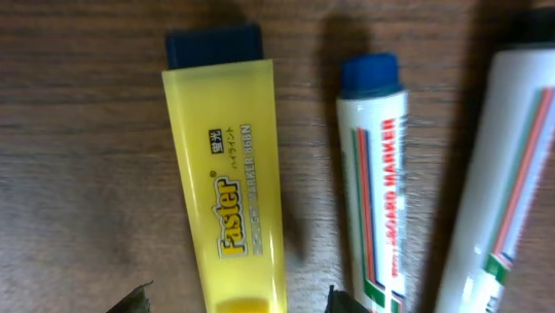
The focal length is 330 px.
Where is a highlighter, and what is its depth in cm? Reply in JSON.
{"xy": [217, 76], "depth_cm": 7.5}
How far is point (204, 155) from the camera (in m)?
0.08
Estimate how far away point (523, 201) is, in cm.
8.7
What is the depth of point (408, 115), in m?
0.09
